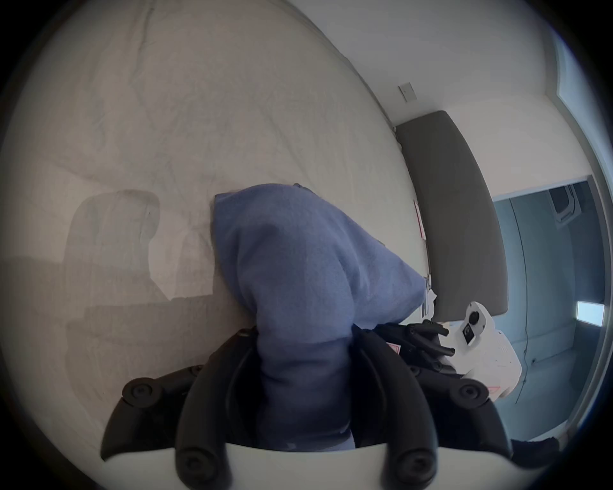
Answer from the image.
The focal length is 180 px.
[INFO] estimated depth of the spot at pixel (457, 178) (cm): 84.4
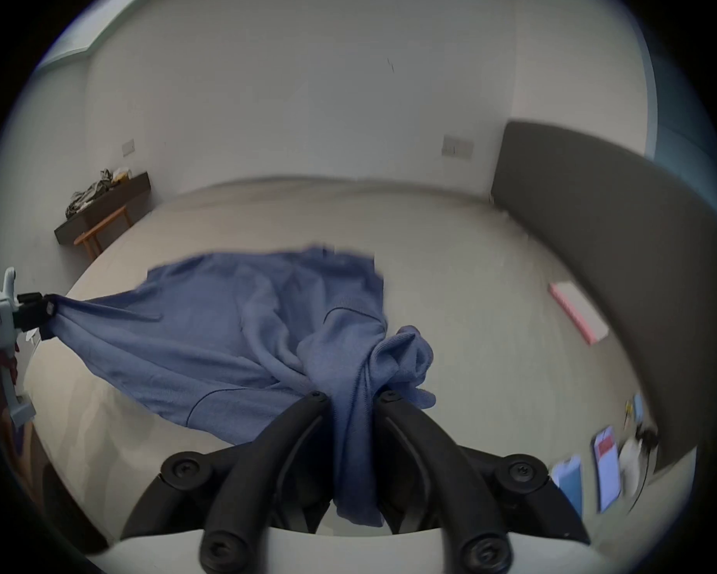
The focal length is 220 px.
[INFO] estimated depth of the spot at pixel (399, 104) (cm): 83.1
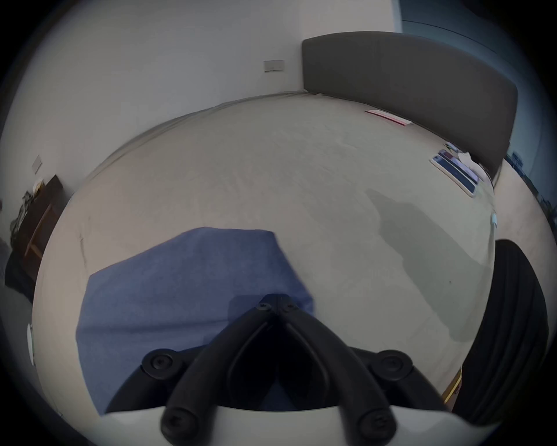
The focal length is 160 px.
[INFO] estimated depth of the spot at pixel (250, 142) (cm): 36.1
